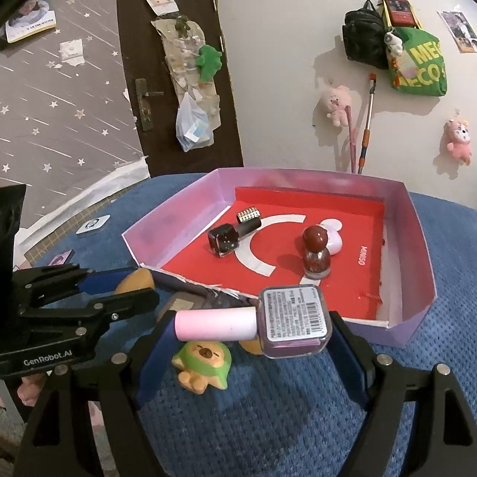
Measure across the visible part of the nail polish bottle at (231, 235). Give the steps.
Physical size ≈ 8.0 cm
Endpoints: (209, 246), (261, 222)
Size in pixels = sqrt((261 - 209)^2 + (246 - 222)^2) = 57 px
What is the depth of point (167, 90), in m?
0.820
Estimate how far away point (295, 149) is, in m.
1.338
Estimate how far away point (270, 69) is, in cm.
103.5
